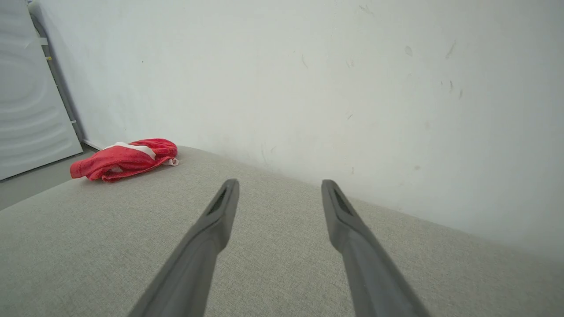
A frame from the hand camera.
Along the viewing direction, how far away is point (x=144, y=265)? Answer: approx. 25.4 centimetres
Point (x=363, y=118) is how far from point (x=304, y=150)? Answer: approx. 17.1 centimetres
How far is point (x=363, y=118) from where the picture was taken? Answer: approx. 46.0 centimetres
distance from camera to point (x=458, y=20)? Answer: approx. 32.4 centimetres
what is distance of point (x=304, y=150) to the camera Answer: approx. 57.1 centimetres
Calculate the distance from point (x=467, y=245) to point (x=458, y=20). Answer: approx. 34.5 centimetres
